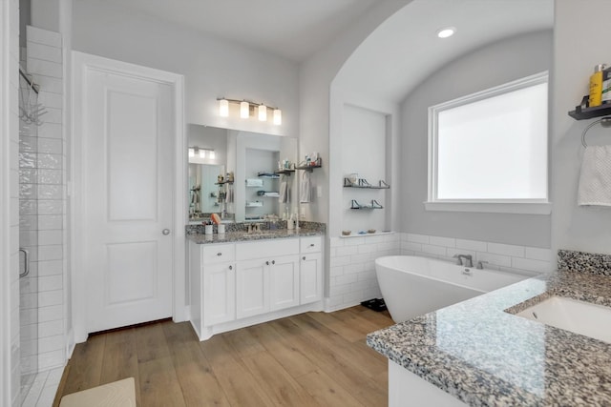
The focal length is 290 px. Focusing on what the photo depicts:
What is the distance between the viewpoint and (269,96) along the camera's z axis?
3463mm

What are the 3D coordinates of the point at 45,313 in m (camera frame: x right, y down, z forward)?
(-1.85, 0.78, 2.05)

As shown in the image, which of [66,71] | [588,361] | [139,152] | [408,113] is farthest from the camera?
[408,113]

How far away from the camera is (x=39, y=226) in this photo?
80.0 inches

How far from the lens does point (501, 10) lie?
7.61 feet

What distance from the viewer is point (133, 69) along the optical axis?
2676mm

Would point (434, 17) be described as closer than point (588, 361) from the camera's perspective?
No

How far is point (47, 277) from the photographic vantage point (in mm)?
2057

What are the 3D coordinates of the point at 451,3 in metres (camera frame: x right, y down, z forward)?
(1.14, -1.57, 2.26)

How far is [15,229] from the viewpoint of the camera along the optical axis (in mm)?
1065

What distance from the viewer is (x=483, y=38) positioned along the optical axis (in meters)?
2.71

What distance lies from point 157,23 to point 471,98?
3228mm

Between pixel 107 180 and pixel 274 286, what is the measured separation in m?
1.85

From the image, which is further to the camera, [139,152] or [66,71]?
[139,152]

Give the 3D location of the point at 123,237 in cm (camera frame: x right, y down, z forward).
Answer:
(-171, 32, 271)

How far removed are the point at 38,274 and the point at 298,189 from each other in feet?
8.04

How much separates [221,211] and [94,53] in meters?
1.79

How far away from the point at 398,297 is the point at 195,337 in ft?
6.10

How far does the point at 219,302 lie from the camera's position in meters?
2.56

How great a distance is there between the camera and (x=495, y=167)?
2.88m

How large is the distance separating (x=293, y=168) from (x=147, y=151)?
157 centimetres

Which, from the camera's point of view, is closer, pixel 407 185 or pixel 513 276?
pixel 513 276

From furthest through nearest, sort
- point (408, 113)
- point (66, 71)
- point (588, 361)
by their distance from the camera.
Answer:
point (408, 113), point (66, 71), point (588, 361)
